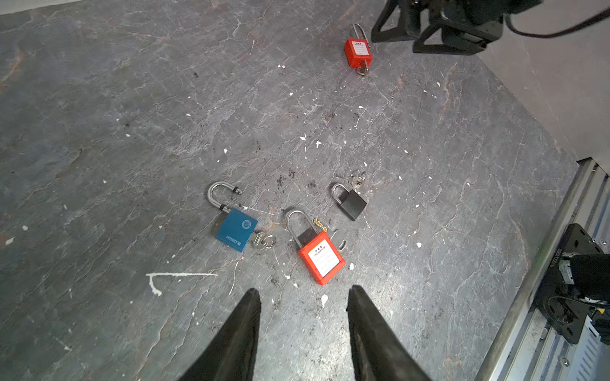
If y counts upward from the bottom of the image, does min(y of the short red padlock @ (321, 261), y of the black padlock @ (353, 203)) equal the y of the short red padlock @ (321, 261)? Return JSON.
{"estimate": "yes"}

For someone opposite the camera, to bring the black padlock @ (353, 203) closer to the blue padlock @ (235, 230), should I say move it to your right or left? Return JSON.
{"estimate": "right"}

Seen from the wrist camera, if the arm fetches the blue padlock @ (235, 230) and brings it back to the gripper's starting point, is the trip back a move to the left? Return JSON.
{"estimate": "no"}

